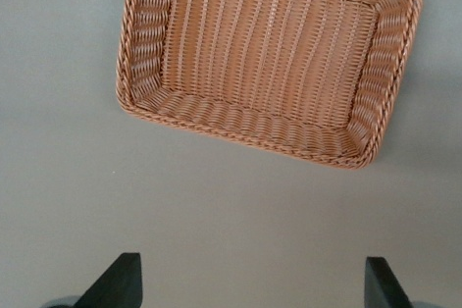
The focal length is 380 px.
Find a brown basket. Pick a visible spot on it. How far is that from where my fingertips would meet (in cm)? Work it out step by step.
Where the fingertips would meet: pixel (253, 277), depth ≈ 16.4 cm
Brown basket: pixel (265, 43), depth ≈ 51.4 cm
Ahead = object depth - fingertip depth = 51.4 - 16.4 = 35.0 cm
Right of the fingertips ≈ -0.6 cm
Down from the fingertips ≈ -18.4 cm
Total distance = sqrt(ahead^2 + right^2 + down^2) = sqrt(35.0^2 + (-0.6)^2 + (-18.4)^2) = 39.5 cm
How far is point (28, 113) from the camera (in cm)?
55.7
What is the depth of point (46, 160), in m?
0.574
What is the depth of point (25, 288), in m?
0.632
